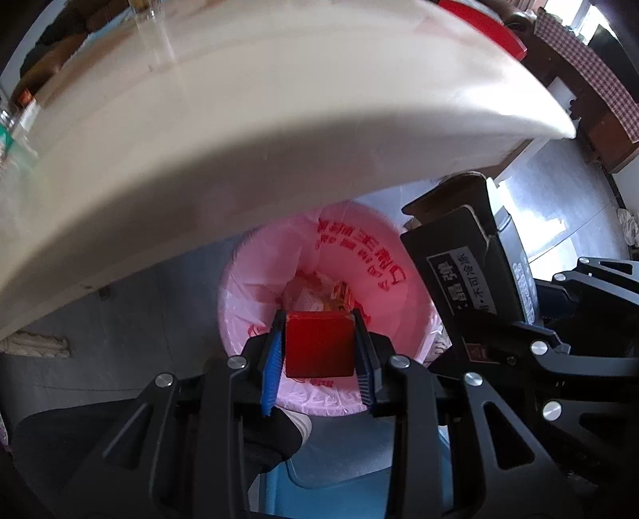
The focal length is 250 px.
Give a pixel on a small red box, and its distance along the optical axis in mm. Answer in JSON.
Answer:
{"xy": [319, 343], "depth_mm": 100}

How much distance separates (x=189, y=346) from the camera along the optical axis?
49.5 cm

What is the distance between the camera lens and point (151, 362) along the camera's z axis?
0.472 metres

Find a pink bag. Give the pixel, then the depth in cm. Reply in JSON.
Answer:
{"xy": [371, 255], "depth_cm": 36.5}

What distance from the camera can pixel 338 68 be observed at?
112 mm

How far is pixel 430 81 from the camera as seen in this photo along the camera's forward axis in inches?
4.55

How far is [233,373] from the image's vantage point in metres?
0.070

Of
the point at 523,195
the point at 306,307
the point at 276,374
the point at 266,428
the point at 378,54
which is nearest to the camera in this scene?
the point at 276,374

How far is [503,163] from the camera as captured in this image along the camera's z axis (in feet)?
0.783

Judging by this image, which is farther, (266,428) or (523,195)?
(523,195)

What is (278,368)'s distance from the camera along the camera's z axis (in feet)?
0.302

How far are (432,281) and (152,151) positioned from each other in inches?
5.89

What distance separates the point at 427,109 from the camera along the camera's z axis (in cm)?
10.8

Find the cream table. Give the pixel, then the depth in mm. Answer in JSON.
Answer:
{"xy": [260, 119], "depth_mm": 96}

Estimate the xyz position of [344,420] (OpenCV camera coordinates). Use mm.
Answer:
(55, 359, 451)

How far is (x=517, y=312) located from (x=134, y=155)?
0.620ft

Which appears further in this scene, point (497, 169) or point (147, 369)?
point (147, 369)

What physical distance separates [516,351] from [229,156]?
0.474 ft

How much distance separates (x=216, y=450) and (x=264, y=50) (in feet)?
0.658

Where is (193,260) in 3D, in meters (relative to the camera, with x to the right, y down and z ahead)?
(-0.310, 0.009, 0.551)
